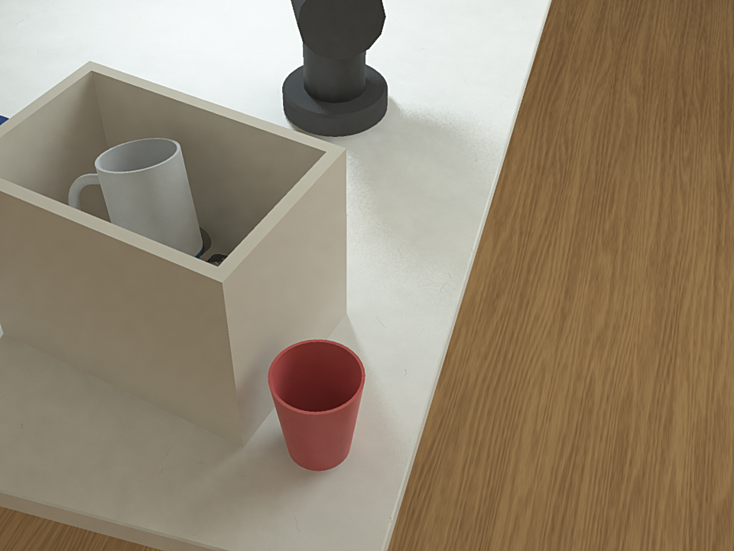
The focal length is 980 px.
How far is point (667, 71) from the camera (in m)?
2.74
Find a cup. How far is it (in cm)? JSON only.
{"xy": [317, 389], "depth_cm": 92.8}
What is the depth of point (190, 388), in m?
0.91
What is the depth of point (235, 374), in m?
0.86
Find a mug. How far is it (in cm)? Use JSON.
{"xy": [147, 192], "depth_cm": 89.5}
